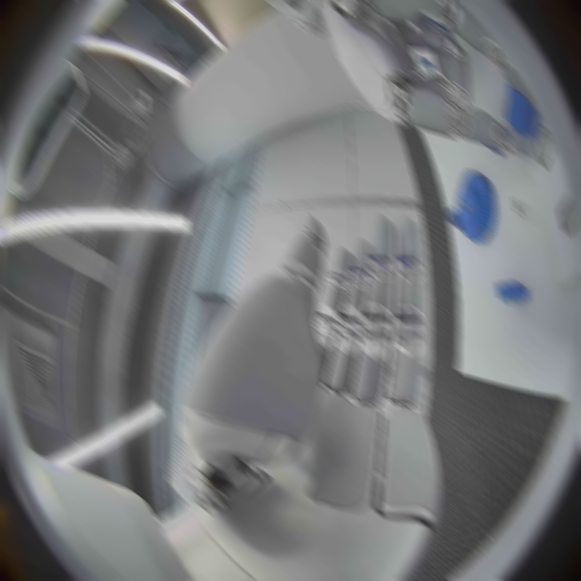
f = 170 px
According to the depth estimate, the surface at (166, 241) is 1.70 m from the camera.
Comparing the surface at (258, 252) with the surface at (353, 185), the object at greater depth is the surface at (258, 252).
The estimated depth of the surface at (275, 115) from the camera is 1.13 m.
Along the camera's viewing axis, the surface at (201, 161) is 1.50 m out.
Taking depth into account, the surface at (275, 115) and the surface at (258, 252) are 1.02 m apart.
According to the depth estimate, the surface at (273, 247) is 1.21 m from the camera.
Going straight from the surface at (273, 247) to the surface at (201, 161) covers 1.34 m.
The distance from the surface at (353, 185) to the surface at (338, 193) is 0.12 m.
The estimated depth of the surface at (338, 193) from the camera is 1.09 m.
